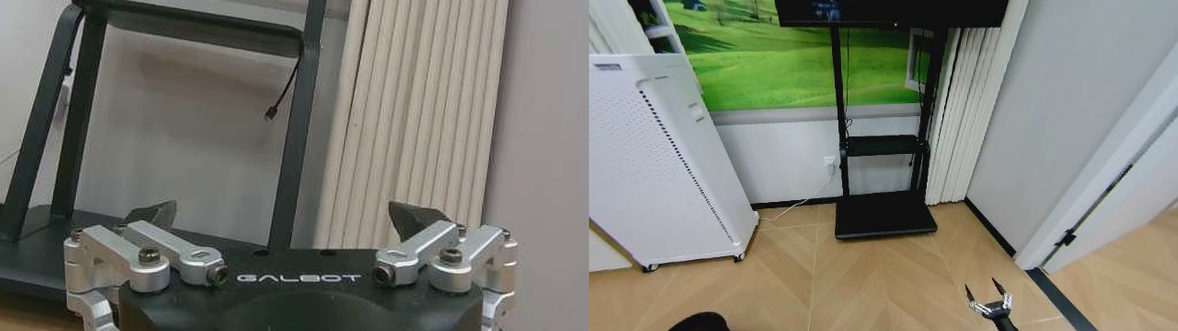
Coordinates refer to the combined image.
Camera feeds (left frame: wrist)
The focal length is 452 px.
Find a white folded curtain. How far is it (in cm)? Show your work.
Pixel: (418, 23)
Edge pixels: (348, 25), (501, 49)
Apparent size = √((501 - 348)² + (49 - 25)²) = 155 px
Real size ≈ 36.5 cm
Distance from the camera = focal length · real size / apparent size = 452 · 36.5 / 155 = 106.4 cm
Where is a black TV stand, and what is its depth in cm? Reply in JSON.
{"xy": [82, 105], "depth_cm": 107.3}
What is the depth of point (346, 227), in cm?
103.6
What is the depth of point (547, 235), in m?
0.836
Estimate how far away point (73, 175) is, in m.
1.076
